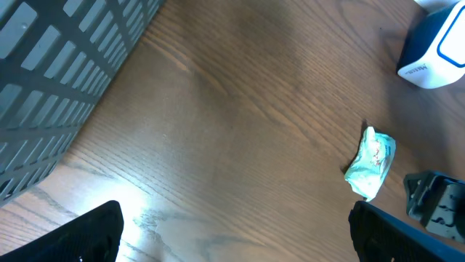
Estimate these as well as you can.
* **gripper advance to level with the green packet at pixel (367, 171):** 277 mm
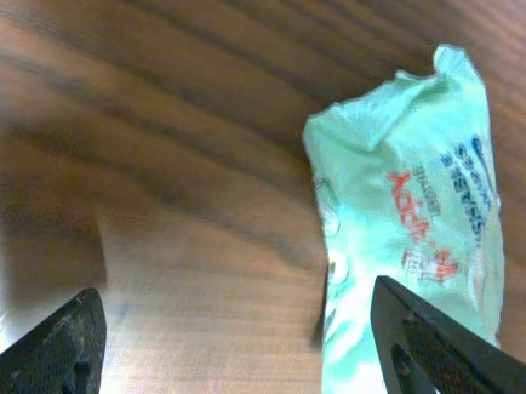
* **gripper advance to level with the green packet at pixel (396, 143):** 43 mm
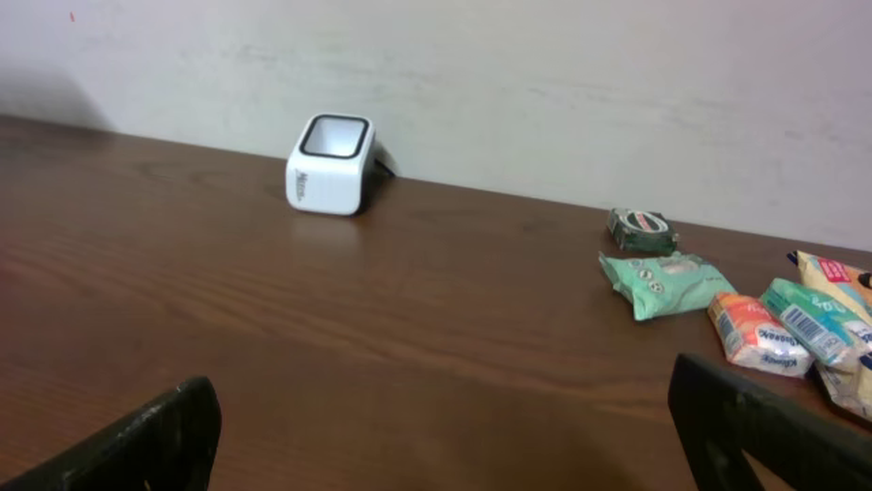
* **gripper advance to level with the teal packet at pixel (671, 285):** 272 mm
